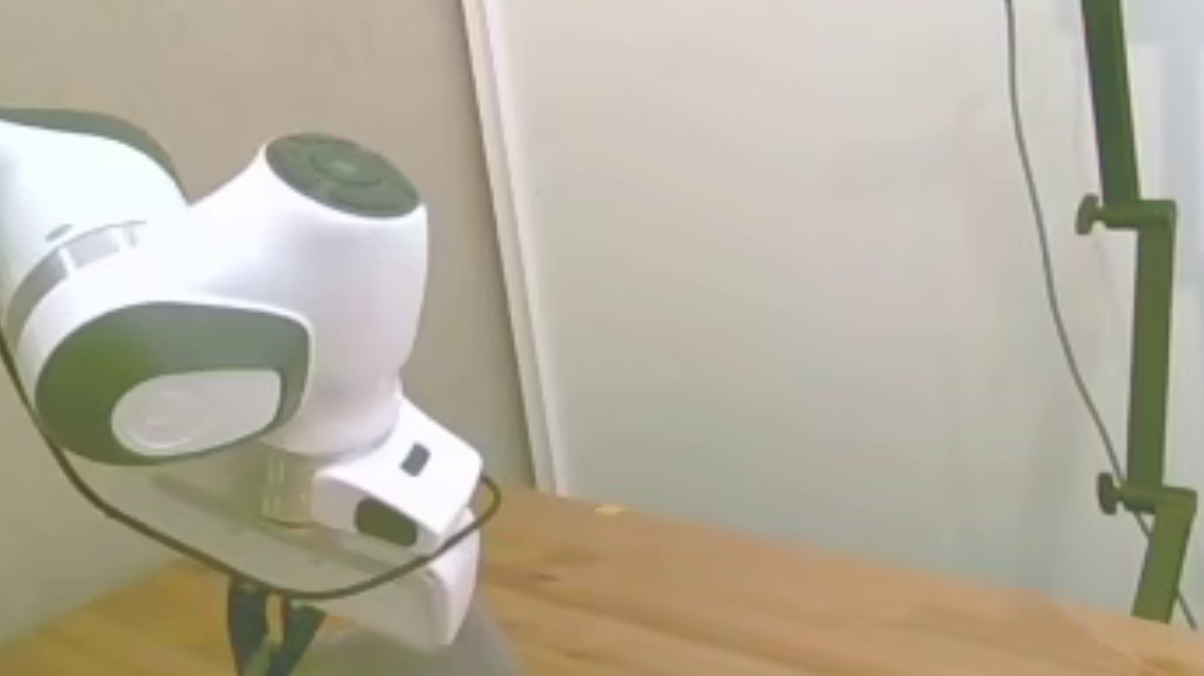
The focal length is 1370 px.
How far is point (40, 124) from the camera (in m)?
0.621
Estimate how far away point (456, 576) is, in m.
0.683
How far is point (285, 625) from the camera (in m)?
0.743
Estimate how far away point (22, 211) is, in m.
0.592
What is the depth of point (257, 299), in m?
0.571
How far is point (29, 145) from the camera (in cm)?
60.6
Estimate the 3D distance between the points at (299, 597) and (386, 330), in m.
0.196
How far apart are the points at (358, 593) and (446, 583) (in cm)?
5.6
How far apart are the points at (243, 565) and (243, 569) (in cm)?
0.2
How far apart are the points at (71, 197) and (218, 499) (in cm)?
18.6
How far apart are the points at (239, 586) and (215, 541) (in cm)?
3.7
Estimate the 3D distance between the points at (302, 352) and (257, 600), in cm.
21.7
